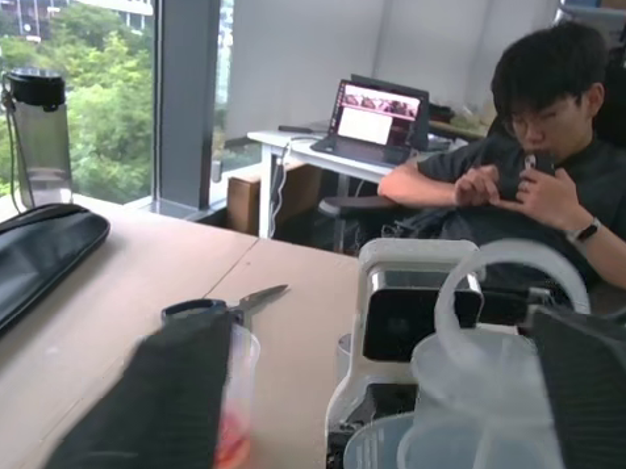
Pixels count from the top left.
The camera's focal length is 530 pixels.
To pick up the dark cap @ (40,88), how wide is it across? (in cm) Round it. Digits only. 6
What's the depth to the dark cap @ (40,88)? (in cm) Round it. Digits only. 67
